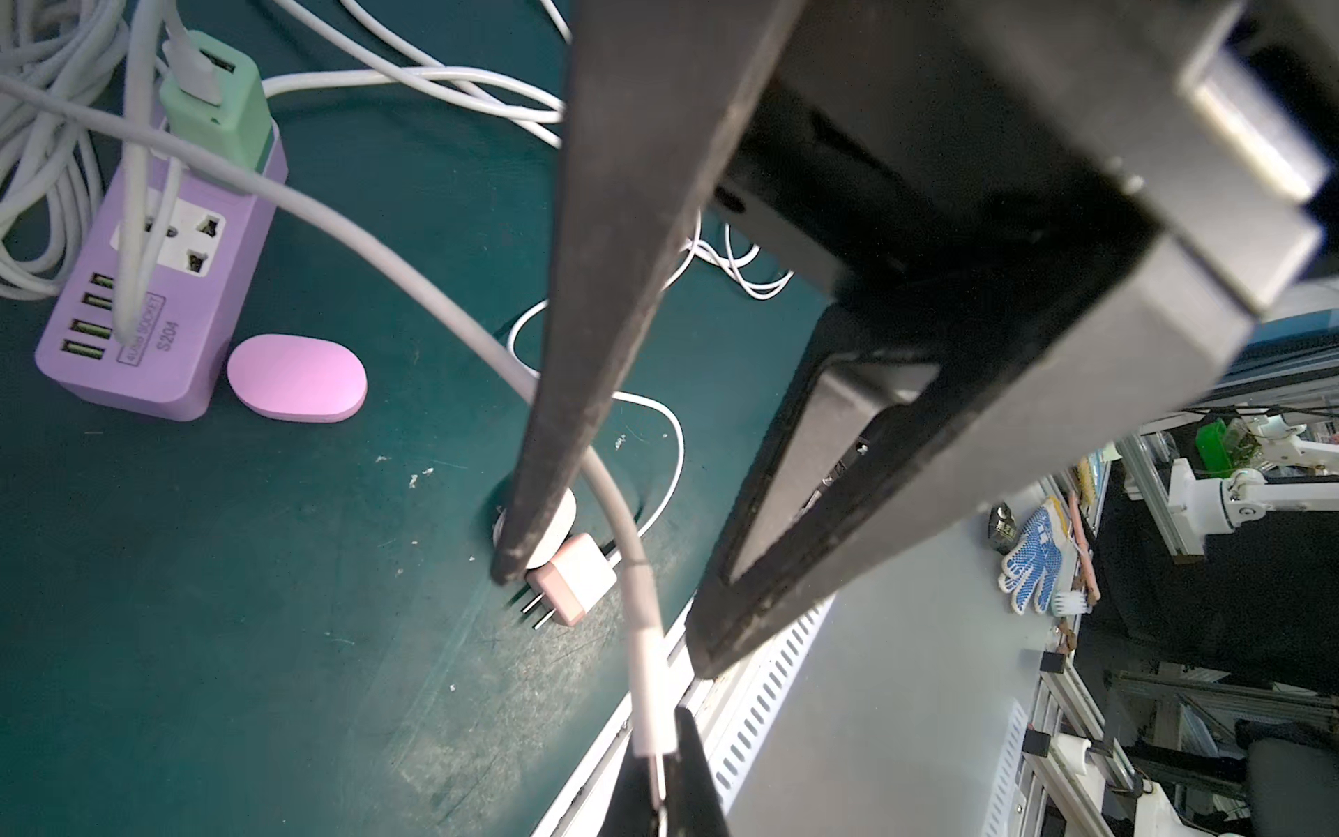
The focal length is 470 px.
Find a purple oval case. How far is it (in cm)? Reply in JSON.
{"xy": [300, 379], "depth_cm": 24.5}
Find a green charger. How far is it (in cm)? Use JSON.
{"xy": [230, 129], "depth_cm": 20.5}
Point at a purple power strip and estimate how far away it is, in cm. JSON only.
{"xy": [155, 376], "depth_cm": 21.2}
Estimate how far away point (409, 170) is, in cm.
31.2
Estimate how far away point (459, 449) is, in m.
0.303
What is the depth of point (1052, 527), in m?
0.693
